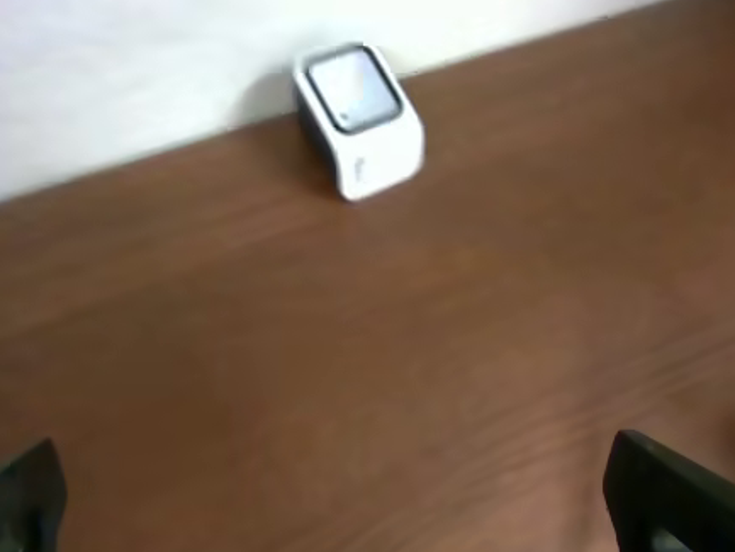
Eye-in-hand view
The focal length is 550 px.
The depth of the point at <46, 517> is 90 millimeters.
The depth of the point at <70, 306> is 455 millimeters.
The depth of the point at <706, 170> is 585 millimeters.
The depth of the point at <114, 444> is 397 millimeters.
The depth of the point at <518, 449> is 417 millimeters.
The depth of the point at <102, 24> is 429 millimeters.
